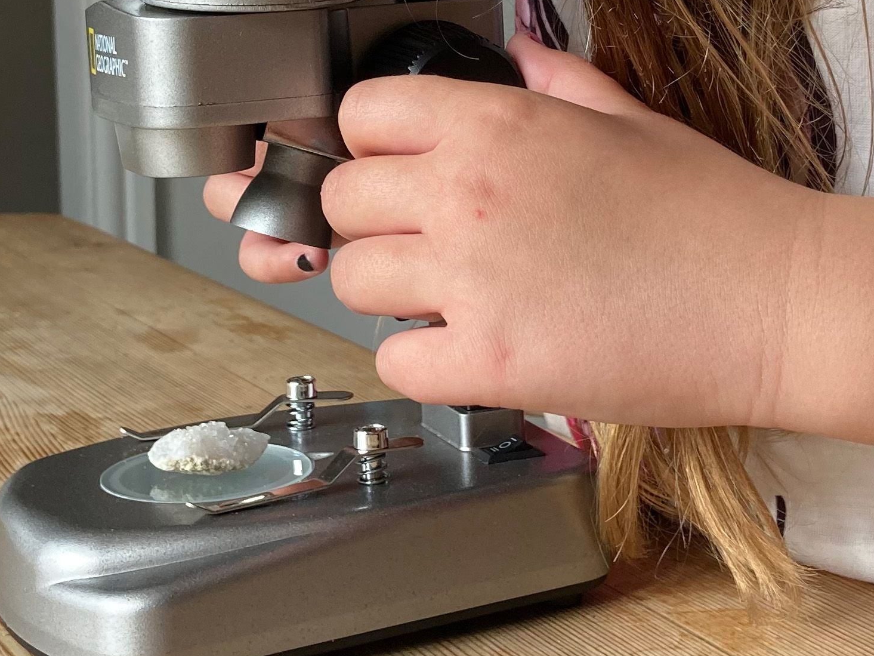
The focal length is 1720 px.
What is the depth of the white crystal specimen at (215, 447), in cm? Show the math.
Edge pixels: (150, 448), (266, 447)
True size ≈ 3.8 cm
Apparent size = sqrt((266 - 150)^2 + (448 - 447)^2) = 116 px
Depth = focal length * true size / apparent size = 1720 * 3.8 / 116 = 56.3 cm
